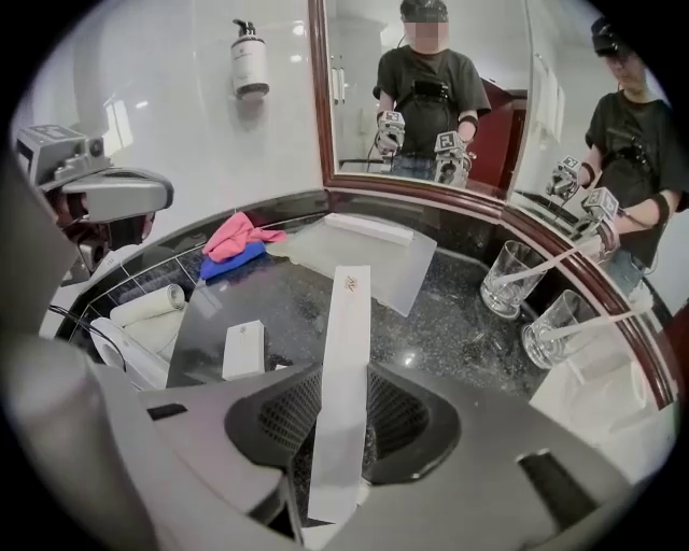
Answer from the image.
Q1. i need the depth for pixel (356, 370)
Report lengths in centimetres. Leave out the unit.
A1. 10.4

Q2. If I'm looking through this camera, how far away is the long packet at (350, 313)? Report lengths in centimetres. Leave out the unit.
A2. 12.0

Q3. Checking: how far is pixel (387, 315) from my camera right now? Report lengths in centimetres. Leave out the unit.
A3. 22.2

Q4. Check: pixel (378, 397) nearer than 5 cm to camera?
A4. no

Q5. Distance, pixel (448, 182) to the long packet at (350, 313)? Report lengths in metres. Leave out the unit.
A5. 0.297

